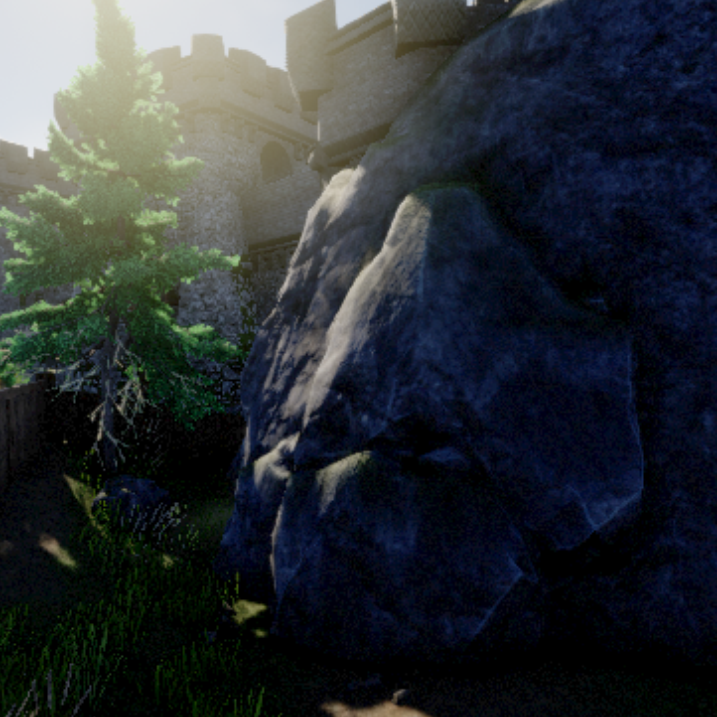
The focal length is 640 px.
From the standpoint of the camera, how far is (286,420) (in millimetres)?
10488

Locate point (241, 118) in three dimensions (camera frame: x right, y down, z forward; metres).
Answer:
(-5.65, -11.44, 29.16)

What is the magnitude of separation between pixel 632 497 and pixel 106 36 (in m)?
12.8

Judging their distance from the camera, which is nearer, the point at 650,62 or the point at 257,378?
the point at 650,62

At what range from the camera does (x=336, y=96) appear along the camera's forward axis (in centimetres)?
1484

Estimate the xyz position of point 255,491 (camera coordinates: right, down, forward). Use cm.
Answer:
(-170, 211, 1015)

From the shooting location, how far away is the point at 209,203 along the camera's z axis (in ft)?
92.0

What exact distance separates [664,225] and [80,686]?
887cm

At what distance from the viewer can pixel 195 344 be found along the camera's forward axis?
473 inches

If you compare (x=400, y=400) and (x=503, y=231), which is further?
(x=503, y=231)

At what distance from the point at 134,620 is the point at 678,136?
9681mm

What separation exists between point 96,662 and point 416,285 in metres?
5.97

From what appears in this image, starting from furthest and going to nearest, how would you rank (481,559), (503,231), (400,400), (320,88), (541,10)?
1. (320,88)
2. (541,10)
3. (503,231)
4. (400,400)
5. (481,559)

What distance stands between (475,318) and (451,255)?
1051mm

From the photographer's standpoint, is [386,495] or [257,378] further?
[257,378]

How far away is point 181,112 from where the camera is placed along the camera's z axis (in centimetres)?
2803

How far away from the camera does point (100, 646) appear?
21.7ft

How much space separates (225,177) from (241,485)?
2140 cm

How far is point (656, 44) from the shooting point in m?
9.83

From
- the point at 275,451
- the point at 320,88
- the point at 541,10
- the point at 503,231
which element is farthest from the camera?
the point at 320,88

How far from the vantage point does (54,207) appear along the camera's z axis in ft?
40.9

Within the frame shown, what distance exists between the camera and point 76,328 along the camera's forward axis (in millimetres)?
11907

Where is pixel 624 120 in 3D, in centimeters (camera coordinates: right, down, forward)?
(382, -351, 961)
